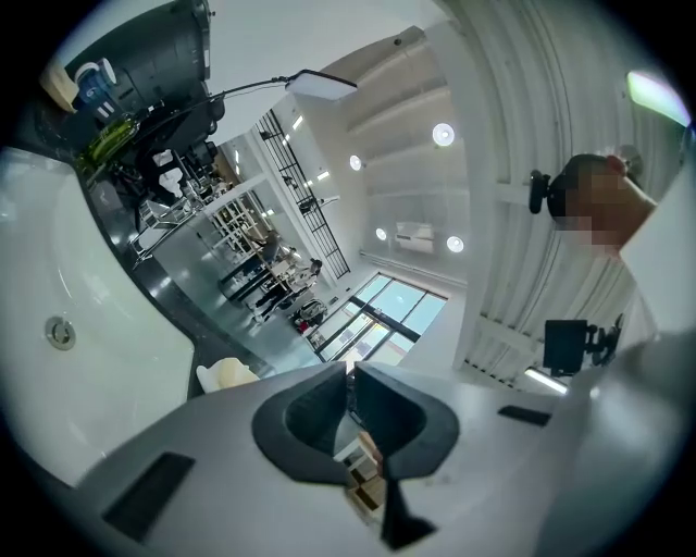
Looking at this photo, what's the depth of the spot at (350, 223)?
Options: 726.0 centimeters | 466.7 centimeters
726.0 centimeters
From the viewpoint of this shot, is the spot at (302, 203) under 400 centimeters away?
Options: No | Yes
No
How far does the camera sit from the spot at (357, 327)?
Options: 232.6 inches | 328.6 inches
232.6 inches
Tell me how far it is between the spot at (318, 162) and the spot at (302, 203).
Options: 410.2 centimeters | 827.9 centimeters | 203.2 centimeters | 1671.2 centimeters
203.2 centimeters
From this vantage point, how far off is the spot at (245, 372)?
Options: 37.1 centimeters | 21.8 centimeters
21.8 centimeters
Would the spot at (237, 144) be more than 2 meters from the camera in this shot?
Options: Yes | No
Yes
